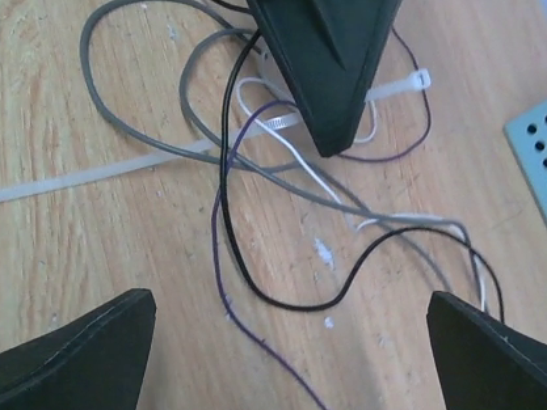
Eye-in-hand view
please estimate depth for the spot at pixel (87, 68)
21.8 cm

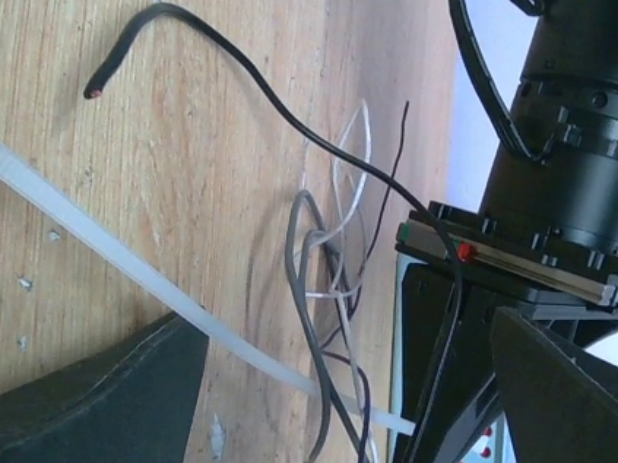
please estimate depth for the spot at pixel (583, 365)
9.5 cm

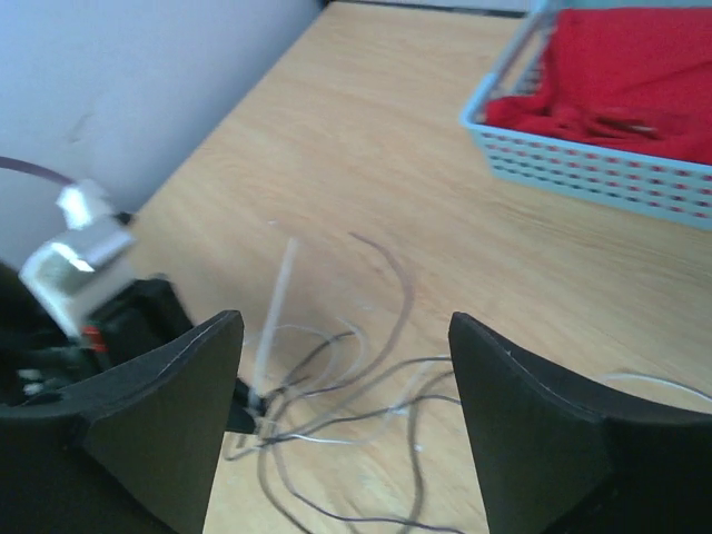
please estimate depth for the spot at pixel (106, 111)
70.7 cm

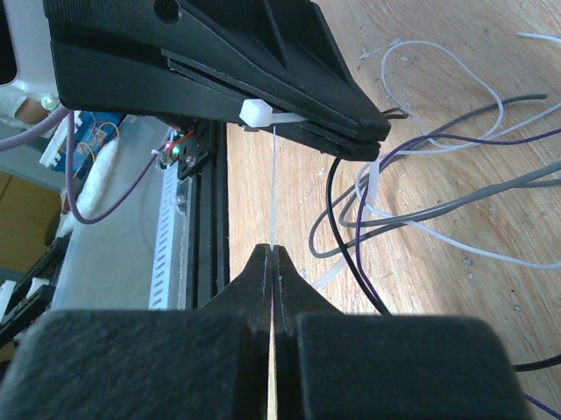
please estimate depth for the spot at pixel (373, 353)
3.1 cm

